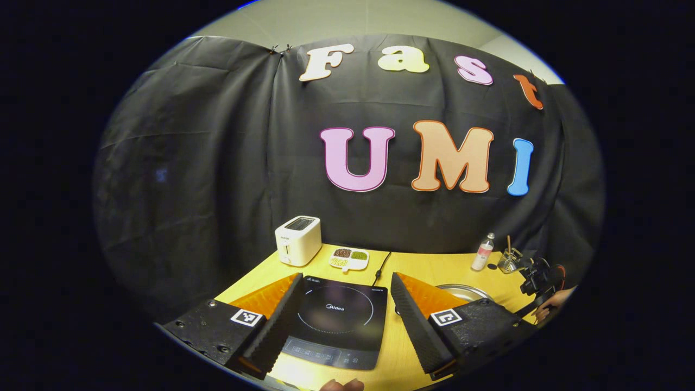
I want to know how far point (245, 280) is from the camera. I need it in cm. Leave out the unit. 46.5
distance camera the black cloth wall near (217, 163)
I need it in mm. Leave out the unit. 555
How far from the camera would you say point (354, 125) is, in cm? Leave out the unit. 63.5
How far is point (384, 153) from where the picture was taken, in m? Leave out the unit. 0.626
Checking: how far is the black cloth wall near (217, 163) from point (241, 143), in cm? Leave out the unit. 16.1
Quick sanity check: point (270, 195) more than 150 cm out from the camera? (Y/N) N
